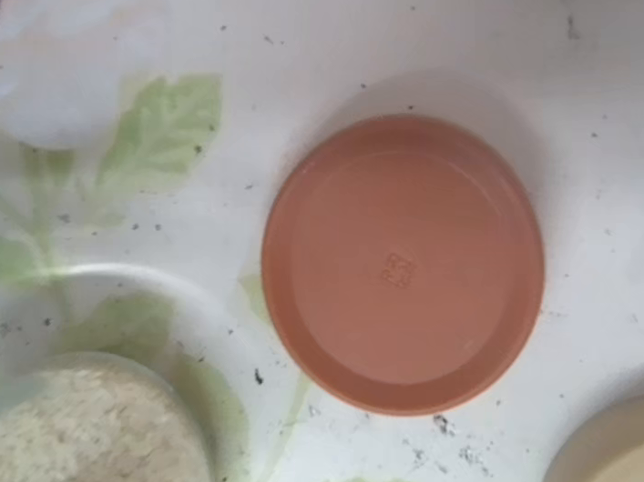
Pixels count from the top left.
| the reddish-brown lid @ <401, 259> breadth (cm) | 8.0 |
| camera depth of the jar @ <61, 467> (cm) | 16.0 |
| d(the jar @ <61, 467>, the reddish-brown lid @ <401, 259>) (cm) | 10.4 |
